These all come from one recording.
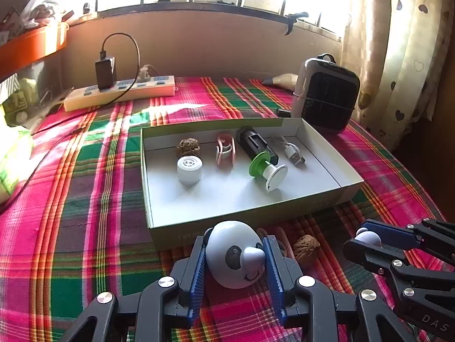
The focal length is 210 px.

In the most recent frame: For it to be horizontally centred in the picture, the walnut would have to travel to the left.
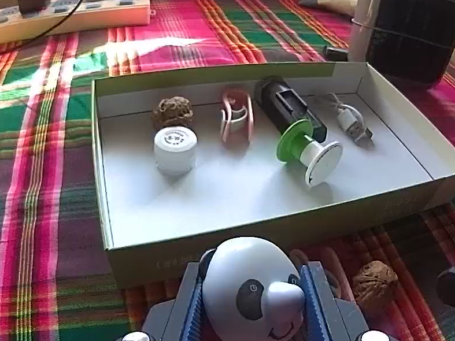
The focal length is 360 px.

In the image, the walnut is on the right.
